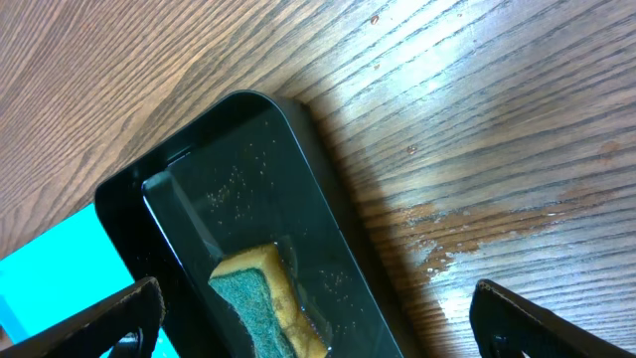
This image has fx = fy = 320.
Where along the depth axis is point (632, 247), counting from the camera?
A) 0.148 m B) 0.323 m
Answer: A) 0.148 m
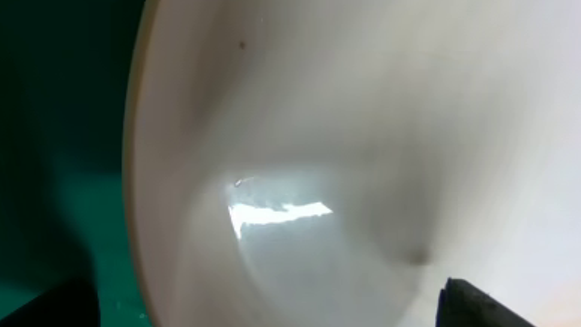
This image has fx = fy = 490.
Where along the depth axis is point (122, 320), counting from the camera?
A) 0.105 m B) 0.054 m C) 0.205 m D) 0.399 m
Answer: A) 0.105 m
